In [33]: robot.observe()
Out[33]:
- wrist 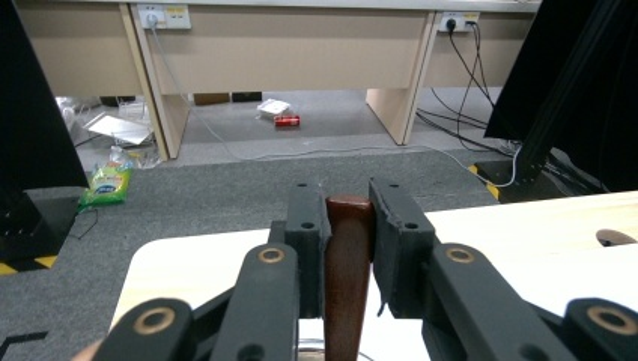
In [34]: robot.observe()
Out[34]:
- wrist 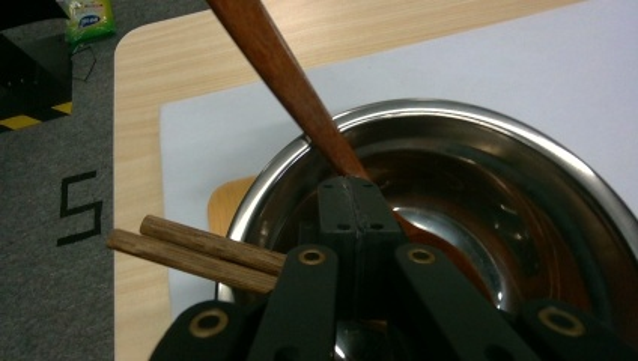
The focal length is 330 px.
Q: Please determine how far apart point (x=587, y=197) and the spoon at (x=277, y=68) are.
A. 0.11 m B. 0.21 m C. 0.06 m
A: A. 0.11 m
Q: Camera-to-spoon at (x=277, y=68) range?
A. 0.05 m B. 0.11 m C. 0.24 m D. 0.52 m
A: B. 0.11 m
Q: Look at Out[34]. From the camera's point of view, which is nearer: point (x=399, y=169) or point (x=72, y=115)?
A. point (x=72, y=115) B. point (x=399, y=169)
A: B. point (x=399, y=169)
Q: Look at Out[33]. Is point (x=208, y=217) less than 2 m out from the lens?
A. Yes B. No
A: A. Yes
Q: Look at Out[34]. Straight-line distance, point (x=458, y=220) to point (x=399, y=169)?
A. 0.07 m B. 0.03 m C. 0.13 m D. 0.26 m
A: B. 0.03 m
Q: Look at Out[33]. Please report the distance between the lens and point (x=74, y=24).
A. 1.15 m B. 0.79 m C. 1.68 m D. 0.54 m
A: A. 1.15 m
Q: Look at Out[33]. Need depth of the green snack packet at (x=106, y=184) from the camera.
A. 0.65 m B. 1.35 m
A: B. 1.35 m
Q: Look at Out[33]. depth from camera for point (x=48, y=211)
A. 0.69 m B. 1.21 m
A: B. 1.21 m
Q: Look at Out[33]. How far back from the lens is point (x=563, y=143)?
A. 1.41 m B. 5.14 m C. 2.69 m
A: A. 1.41 m
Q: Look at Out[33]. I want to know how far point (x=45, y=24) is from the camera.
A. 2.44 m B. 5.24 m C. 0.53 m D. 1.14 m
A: D. 1.14 m
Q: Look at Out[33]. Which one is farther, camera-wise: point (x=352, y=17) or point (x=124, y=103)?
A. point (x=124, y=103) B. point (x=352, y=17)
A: A. point (x=124, y=103)
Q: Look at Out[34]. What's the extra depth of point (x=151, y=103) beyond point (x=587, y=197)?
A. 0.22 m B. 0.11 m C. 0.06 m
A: B. 0.11 m
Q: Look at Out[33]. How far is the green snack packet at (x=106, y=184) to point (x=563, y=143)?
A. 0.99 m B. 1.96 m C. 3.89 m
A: B. 1.96 m
